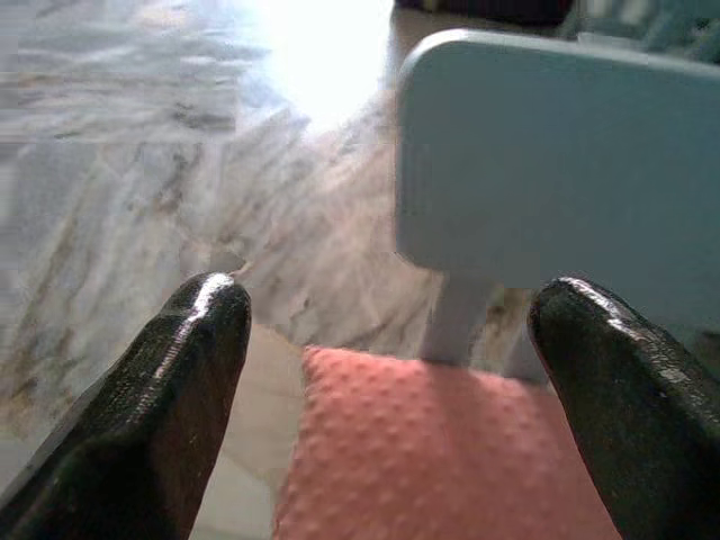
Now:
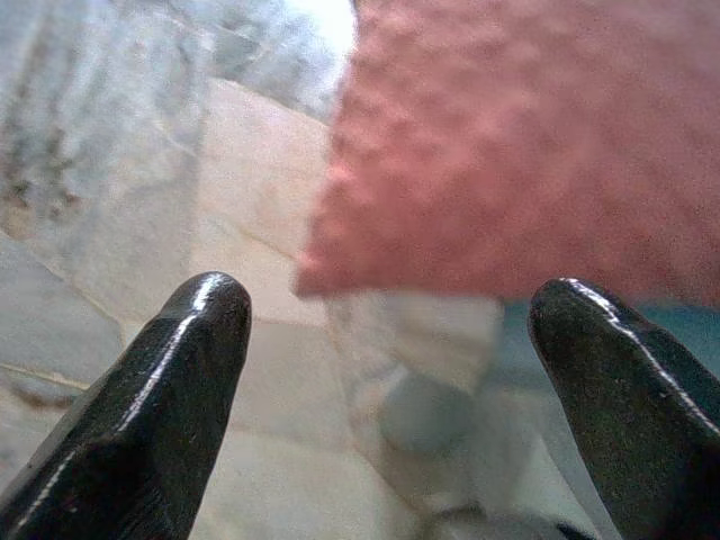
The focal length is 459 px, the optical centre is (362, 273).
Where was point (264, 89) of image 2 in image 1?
hidden
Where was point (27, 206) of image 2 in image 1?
[32, 403]
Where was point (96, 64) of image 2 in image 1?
[108, 267]
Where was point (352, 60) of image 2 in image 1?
[298, 462]
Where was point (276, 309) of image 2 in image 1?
[234, 517]
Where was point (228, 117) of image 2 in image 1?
hidden
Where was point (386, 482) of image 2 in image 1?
out of view
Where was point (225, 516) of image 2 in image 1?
out of view
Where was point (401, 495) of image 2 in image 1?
out of view
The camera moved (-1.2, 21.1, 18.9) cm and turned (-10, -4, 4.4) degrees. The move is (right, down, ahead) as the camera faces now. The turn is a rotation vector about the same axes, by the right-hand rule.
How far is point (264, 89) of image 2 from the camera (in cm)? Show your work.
Match in image 1: hidden, so can't triangulate
Depth by eye ≈ 73.3 cm
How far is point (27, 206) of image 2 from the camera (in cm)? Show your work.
Match in image 1: (32, 403)
Lens distortion: small
With the camera's turn undone = (32, 403) rotated by (10, 4, -4.4) degrees = (96, 338)
Shift in y = 338 - 206 = 132 px
Pixels from centre = 338 - 273 = 65 px
Depth = (focal length × move down - pixels from centre × move ahead) / shift = (459 × 21.1 - 65 × 18.9) / 132 = (9684.9 - 1228.5) / 132 = 8456.4 / 132 = 64.1 cm
